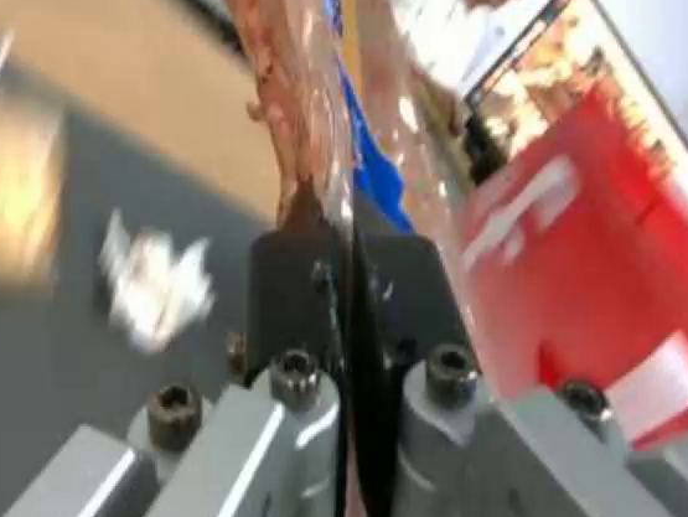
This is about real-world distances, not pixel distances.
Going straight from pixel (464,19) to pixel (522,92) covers 67.3 cm.
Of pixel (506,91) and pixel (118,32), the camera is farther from pixel (506,91).
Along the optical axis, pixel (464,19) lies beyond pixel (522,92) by 59.0 cm.
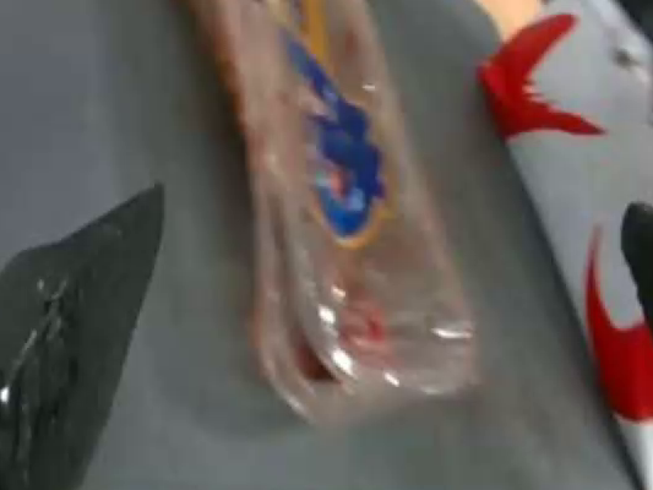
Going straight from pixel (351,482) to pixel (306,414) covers 3.1 cm.
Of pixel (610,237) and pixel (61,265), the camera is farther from pixel (610,237).
